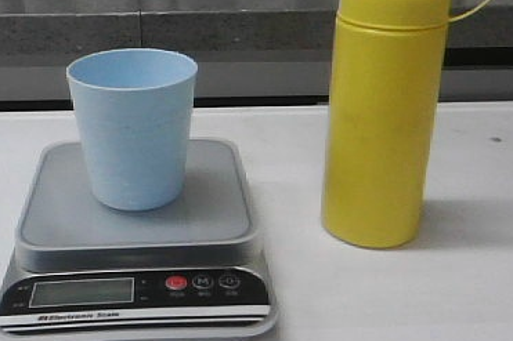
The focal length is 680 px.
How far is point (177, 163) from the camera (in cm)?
40.0
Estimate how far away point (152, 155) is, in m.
0.386
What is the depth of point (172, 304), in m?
0.349
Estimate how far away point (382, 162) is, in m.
0.408
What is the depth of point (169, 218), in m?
0.413
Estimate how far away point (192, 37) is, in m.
0.637
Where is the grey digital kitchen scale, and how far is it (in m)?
(87, 275), 0.377 m
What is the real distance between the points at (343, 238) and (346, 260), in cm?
2.2
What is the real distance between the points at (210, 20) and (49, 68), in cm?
16.4
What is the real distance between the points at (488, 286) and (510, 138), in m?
0.236
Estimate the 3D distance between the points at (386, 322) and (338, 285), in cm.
4.0
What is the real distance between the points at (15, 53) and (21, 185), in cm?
16.8
